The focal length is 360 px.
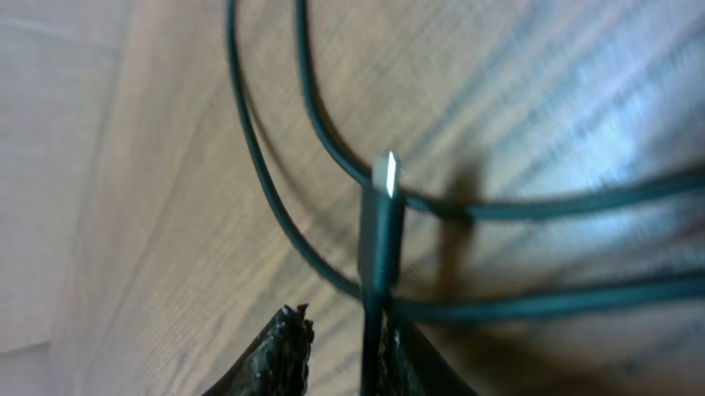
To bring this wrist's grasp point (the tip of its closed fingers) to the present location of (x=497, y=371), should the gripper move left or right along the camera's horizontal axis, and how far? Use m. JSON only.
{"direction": "right", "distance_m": 0.037}

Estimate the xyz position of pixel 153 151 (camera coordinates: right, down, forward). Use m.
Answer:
(-0.139, -0.032, 0.253)

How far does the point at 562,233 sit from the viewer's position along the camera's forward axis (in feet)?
0.253

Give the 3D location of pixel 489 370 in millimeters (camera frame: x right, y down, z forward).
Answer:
(35, 44, 90)

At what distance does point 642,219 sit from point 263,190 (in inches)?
4.92

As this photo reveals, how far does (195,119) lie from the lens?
20.3cm

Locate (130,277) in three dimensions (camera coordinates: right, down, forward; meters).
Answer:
(-0.190, 0.071, 0.308)

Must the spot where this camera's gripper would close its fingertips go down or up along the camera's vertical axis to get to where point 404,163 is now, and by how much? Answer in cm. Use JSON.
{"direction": "up", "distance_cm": 4.5}

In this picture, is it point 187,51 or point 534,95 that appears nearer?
point 534,95

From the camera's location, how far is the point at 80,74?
0.312m

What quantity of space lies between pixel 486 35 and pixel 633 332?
0.237ft

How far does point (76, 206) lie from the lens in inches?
17.66

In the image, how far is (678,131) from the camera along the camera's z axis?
0.064m

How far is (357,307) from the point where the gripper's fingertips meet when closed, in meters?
0.027

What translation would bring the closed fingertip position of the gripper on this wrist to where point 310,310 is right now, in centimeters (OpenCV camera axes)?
(-1.5, 1.0, 4.4)

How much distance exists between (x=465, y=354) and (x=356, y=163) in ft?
0.211

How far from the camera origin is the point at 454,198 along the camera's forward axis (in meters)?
0.094

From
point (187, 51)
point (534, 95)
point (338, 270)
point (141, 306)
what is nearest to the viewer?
point (534, 95)

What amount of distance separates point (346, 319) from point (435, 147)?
0.067 meters

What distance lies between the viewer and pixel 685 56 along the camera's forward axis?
2.47 inches

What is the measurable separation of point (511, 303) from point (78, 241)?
21.90 inches

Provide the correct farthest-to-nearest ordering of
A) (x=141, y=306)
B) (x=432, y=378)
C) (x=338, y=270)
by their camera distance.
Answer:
(x=141, y=306), (x=338, y=270), (x=432, y=378)

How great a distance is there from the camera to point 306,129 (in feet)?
0.444

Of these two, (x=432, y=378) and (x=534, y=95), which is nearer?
(x=432, y=378)

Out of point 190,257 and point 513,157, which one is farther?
point 190,257

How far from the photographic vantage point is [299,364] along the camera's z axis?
79 mm
